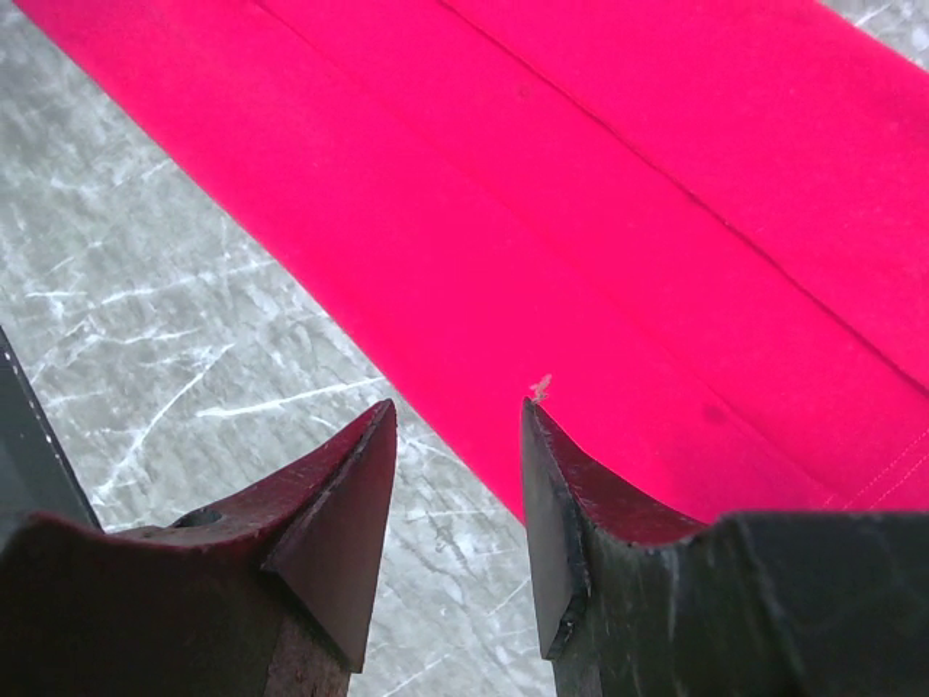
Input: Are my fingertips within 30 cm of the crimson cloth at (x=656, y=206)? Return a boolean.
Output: True
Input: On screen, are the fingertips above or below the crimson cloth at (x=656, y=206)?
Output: Below
